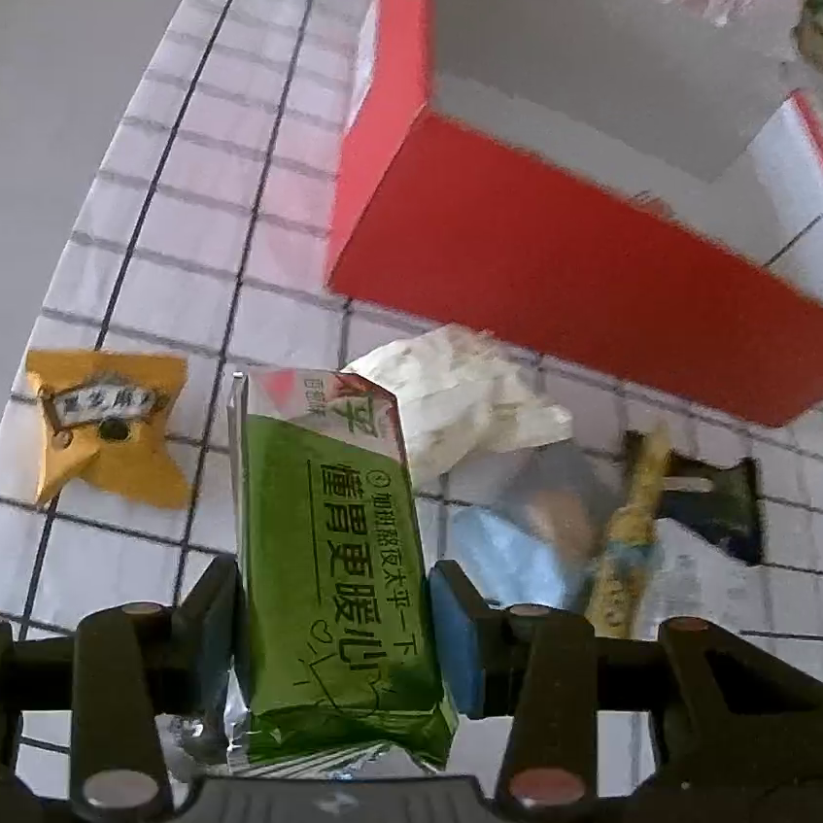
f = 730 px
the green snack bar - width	1.4 in.
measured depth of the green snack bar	5.1 in.
